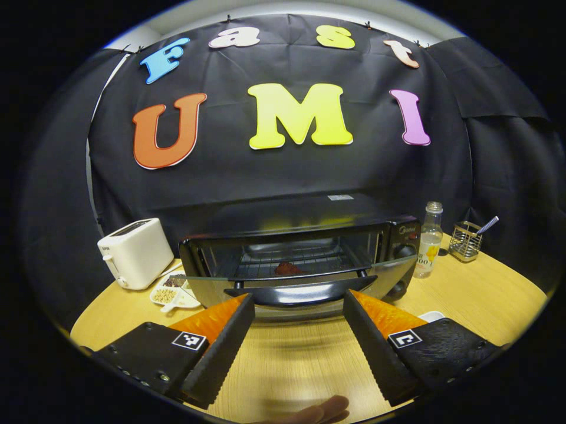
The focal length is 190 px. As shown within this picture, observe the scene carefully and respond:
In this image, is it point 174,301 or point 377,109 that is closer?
point 174,301

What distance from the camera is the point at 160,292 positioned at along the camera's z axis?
32.5cm

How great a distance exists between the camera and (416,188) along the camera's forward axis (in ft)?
1.85

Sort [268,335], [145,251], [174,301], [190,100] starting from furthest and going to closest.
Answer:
[190,100] > [145,251] > [174,301] > [268,335]

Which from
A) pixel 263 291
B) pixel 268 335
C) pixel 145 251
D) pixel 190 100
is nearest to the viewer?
pixel 263 291

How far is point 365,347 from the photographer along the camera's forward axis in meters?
0.07

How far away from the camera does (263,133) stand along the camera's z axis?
0.51 m

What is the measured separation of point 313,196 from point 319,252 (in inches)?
8.11

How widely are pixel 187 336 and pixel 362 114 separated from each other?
27.56 inches

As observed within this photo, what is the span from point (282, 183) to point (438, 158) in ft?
2.10

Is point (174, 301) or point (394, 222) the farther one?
point (174, 301)

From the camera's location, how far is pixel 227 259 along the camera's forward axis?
322 mm

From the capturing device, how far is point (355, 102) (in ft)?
1.66

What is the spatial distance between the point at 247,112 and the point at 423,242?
0.61 meters

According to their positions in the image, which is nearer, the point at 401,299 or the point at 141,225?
the point at 401,299

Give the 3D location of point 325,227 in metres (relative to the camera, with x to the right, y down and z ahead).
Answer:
(0.049, 0.020, 0.210)

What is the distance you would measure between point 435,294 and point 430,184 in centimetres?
52.2

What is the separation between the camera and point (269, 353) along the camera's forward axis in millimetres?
201

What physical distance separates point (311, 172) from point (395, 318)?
500 mm

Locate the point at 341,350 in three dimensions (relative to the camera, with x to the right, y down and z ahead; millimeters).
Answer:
(78, 226, 191)

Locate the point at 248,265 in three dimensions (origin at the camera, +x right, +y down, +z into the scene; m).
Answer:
(-0.077, 0.131, 0.392)

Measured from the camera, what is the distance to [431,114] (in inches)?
19.46

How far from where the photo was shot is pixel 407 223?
7.89 inches
